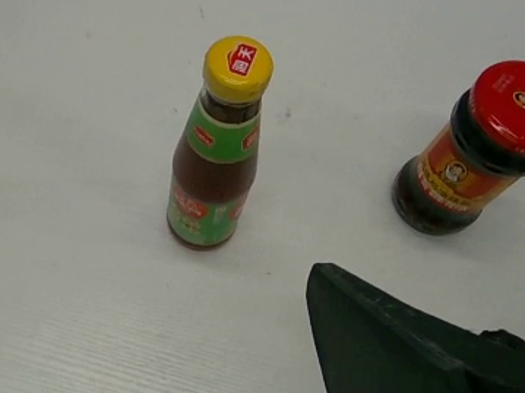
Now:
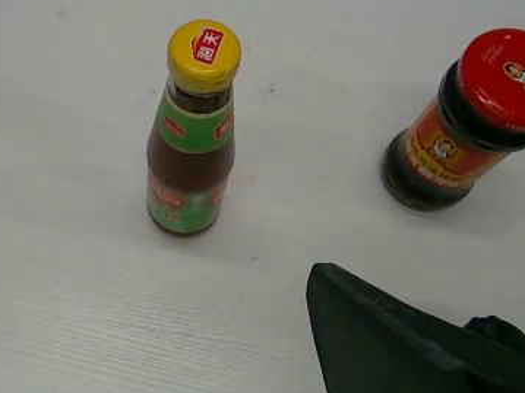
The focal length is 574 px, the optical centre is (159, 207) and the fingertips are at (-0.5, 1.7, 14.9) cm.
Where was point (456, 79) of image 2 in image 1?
[469, 105]
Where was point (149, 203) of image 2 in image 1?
[170, 215]
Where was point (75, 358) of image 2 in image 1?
[91, 362]
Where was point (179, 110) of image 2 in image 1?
[210, 119]
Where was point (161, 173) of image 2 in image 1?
[186, 182]
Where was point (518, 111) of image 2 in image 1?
out of view
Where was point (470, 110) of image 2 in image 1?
[481, 134]
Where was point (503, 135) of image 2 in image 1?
[513, 159]
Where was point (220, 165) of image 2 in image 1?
[242, 178]
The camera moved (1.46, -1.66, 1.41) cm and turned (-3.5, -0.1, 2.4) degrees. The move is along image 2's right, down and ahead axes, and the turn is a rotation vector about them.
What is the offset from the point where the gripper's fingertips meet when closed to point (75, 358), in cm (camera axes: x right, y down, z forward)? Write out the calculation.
In image 1: (91, 362)
Lens distortion: small
Corrected for the turn = (91, 362) rotated by (3.5, 0.1, -2.4) degrees = (99, 328)
Disparity in y = 328 - 358 = -30 px
Pixels from centre = 328 - 207 = 121 px
Depth = (focal length * move down - pixels from centre * move ahead) / disparity = (574 * (-1.66) - 121 * 1.41) / (-30) = (-952.84 - 170.61) / (-30) = -1123.45 / (-30) = 37.4 cm
Right of the camera = (x - centre x) * depth / focal length = (75 - 159) * 37.4 / 574 = -5.5 cm
Down from the camera = (y - centre y) * depth / focal length = (358 - 207) * 37.4 / 574 = 9.8 cm
Offset = (right, down, depth) - fingertips = (-5.5, 9.8, 37.4) - (-0.5, 1.7, 14.9) = (-5.0, 8.1, 22.5) cm
Would the fingertips close on that exact spot? no
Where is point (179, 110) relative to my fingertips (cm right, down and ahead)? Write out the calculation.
In image 1: (210, 119)
Lens distortion: small
Corrected for the turn = (210, 119) rotated by (3.5, 0.1, -2.4) degrees = (207, 81)
Disparity in y = 81 - 110 = -29 px
Pixels from centre = 81 - 207 = -126 px
Depth = (focal length * move down - pixels from centre * move ahead) / disparity = (574 * (-1.66) - (-126) * 1.41) / (-29) = (-952.84 - (-177.66)) / (-29) = -775.18 / (-29) = 26.7 cm
Right of the camera = (x - centre x) * depth / focal length = (179 - 159) * 26.7 / 574 = 0.9 cm
Down from the camera = (y - centre y) * depth / focal length = (110 - 207) * 26.7 / 574 = -4.5 cm
Offset = (right, down, depth) - fingertips = (0.9, -4.5, 26.7) - (-0.5, 1.7, 14.9) = (1.4, -6.2, 11.8) cm
Would the fingertips close on that exact spot? no
